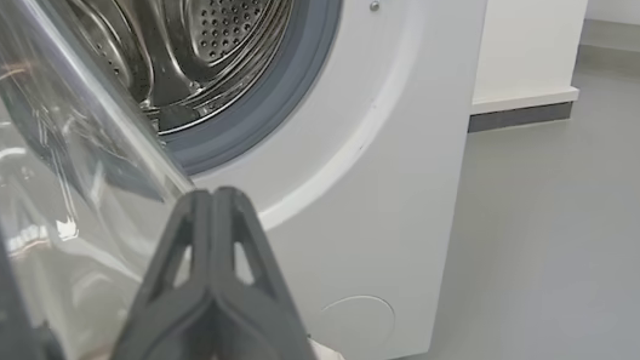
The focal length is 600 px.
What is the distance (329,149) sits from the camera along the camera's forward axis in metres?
0.586

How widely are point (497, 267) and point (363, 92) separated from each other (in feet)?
1.652

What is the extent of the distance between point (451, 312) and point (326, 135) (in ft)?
1.345

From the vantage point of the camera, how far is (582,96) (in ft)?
5.125

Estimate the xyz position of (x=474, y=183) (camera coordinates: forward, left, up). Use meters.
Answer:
(1.176, -0.287, -0.008)

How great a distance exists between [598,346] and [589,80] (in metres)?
1.012

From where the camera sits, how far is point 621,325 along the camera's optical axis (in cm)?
86.1

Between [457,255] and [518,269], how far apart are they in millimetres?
90

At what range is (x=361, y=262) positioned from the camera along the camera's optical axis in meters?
0.651

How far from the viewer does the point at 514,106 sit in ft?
4.495

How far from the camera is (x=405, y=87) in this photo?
560mm

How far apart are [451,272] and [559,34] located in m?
0.662

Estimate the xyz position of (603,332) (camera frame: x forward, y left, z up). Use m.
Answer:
(0.847, -0.373, -0.204)

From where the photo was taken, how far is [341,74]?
55.4cm

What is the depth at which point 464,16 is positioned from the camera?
0.544m

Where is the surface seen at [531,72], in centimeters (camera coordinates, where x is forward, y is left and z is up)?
(134.9, -45.0, 23.3)

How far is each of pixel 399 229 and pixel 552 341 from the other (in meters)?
0.330

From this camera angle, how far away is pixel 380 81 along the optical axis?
567 millimetres
